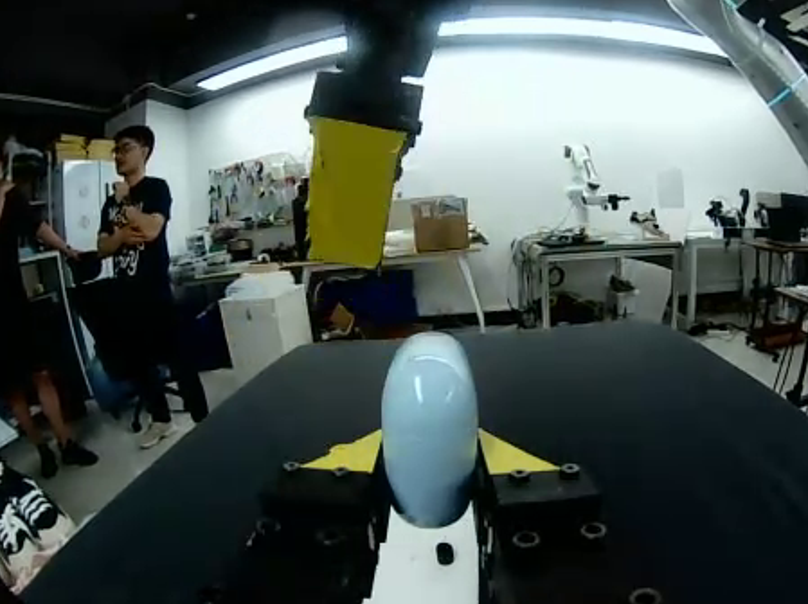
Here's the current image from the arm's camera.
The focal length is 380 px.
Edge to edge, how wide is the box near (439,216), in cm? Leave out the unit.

33

